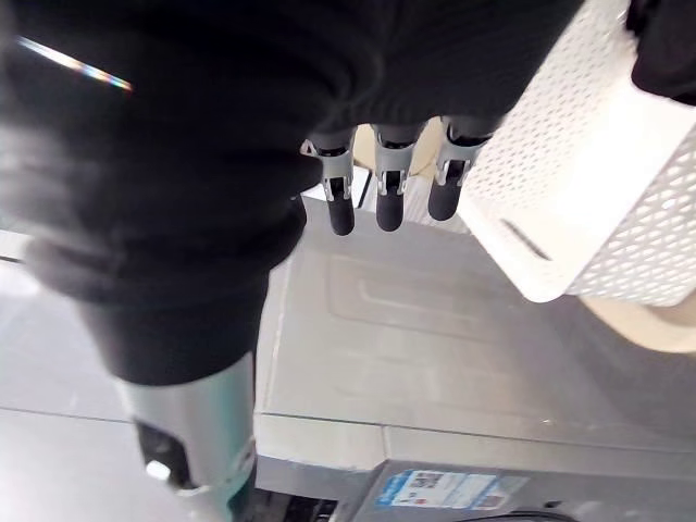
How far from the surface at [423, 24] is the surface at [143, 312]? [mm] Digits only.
74
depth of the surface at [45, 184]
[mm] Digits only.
50
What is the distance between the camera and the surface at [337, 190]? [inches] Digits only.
7.0
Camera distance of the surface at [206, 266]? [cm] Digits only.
6.0
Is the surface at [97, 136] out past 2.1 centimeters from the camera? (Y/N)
Y
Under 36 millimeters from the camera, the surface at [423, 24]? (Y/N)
N
